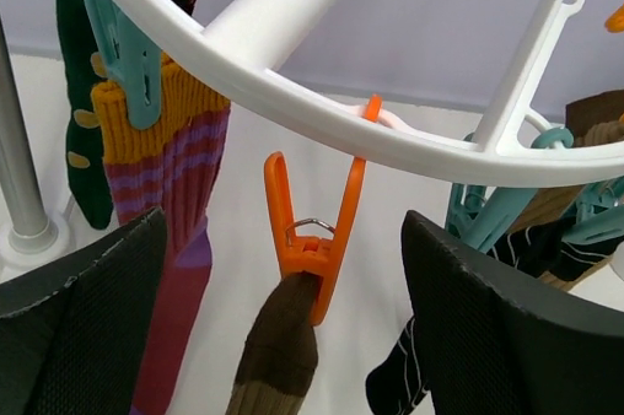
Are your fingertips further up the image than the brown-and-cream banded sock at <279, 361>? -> yes
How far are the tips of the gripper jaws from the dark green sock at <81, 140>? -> about 225 millimeters
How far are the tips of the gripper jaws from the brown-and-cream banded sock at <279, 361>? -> about 41 millimeters
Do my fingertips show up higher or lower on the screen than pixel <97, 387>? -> higher
